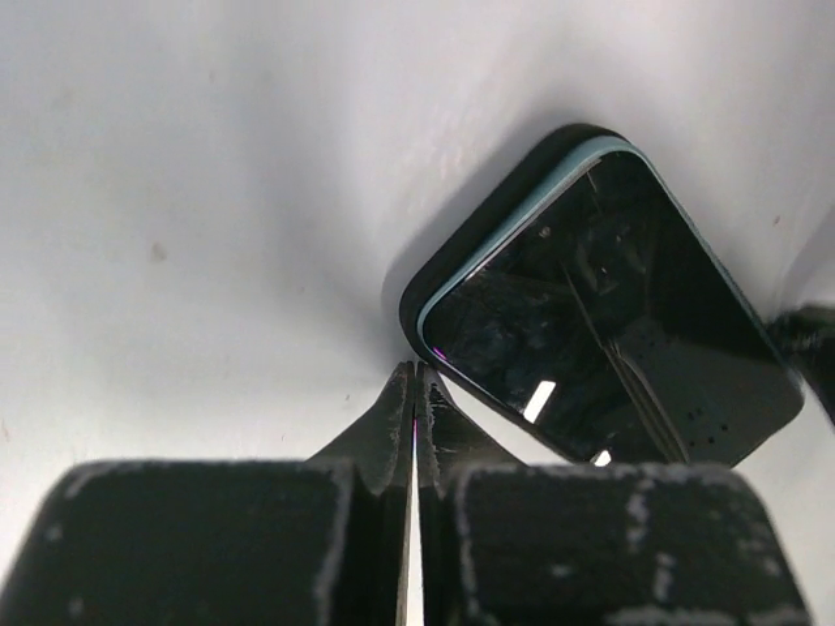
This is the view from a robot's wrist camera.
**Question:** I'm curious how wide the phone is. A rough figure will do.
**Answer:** about 7 cm

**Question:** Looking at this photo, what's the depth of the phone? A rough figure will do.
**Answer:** about 14 cm

